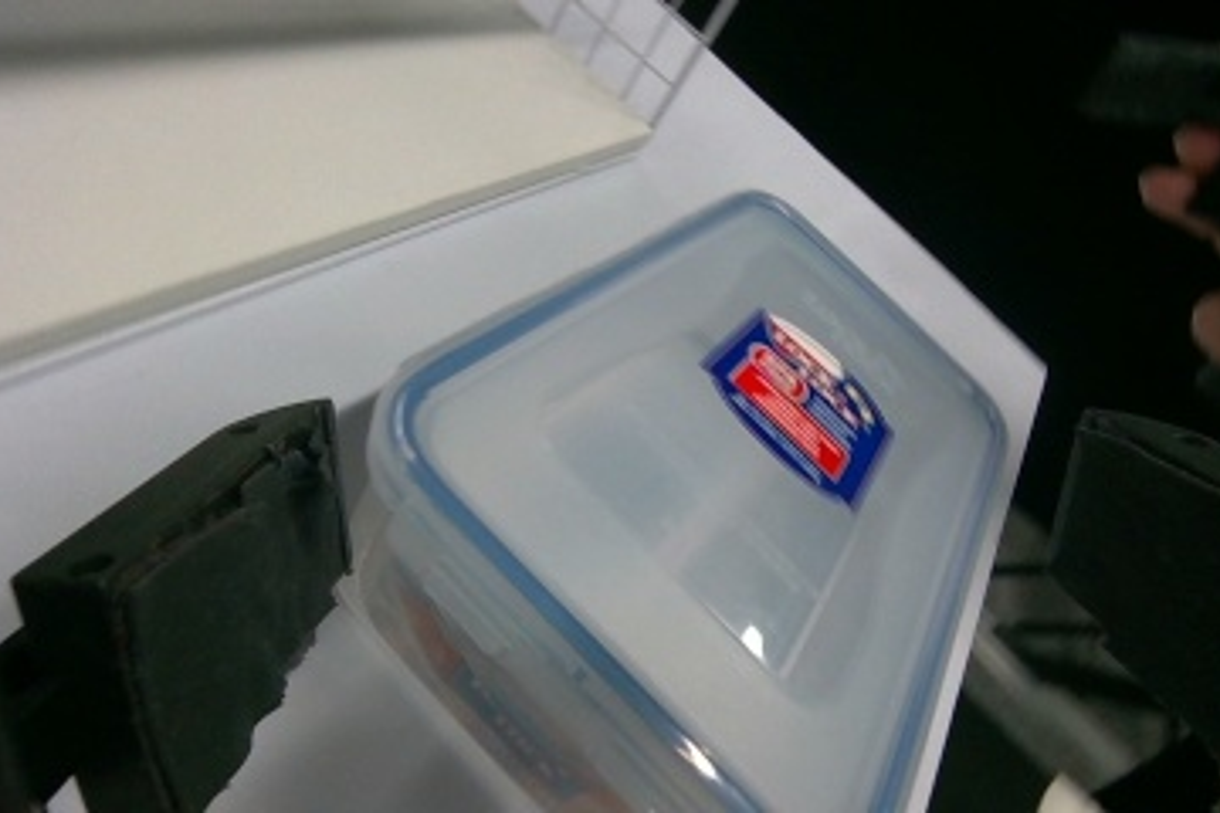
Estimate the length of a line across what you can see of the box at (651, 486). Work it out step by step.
True size ≈ 12.4 cm
Endpoints: (487, 323), (919, 754)
Apparent size = sqrt((919 - 487)^2 + (754 - 323)^2) = 610 px
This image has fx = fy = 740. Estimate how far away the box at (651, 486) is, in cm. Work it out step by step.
Depth = focal length * true size / apparent size = 740 * 12.4 / 610 = 15.0 cm
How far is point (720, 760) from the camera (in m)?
0.122
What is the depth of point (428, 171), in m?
0.263
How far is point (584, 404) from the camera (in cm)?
15.5
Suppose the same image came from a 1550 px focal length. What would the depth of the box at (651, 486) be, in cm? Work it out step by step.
Depth = focal length * true size / apparent size = 1550 * 12.4 / 610 = 31.5 cm
